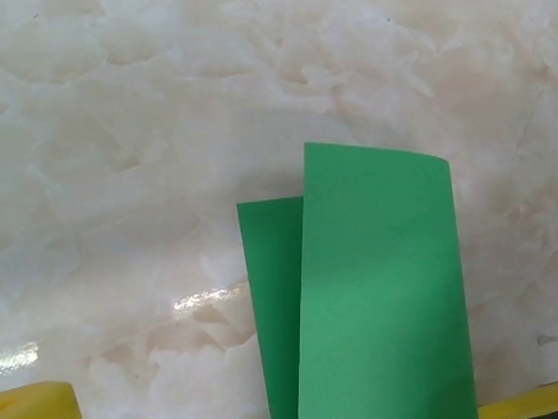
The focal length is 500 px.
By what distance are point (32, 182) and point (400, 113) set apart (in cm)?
16.8

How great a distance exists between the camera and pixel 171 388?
0.202 m

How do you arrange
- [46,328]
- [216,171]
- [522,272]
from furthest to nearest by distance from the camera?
[522,272] → [216,171] → [46,328]

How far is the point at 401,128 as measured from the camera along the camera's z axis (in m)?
0.251

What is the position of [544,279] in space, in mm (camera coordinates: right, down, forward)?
(144, 38, 260)

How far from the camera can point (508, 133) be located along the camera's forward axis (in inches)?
10.61

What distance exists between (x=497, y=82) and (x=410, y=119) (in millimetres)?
63

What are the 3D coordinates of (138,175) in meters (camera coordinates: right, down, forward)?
(-0.057, -0.014, 0.213)

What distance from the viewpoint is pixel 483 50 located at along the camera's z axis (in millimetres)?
274

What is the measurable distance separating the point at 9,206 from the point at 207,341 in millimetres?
92

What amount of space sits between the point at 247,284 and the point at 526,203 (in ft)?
0.526

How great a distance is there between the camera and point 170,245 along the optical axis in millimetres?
211

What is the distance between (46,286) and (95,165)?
5.1 cm

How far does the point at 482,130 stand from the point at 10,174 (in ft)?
0.732

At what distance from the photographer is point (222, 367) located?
209 mm

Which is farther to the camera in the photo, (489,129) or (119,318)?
(489,129)

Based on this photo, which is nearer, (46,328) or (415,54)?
(46,328)

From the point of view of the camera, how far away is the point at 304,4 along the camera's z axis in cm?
24.7

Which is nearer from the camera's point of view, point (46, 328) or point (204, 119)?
point (46, 328)

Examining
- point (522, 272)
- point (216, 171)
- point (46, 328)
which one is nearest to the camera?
point (46, 328)

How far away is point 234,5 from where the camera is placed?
237mm

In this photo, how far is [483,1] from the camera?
27.9cm

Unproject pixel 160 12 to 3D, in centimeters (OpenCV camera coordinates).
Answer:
(-5.2, -8.6, 22.7)
